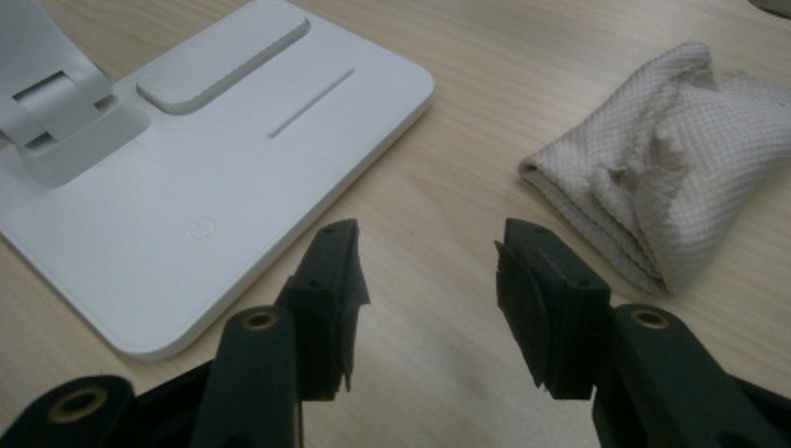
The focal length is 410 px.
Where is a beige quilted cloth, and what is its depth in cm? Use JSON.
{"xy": [650, 176], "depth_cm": 14.6}
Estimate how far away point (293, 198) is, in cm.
15.5
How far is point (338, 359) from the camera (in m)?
0.074
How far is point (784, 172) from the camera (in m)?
0.177
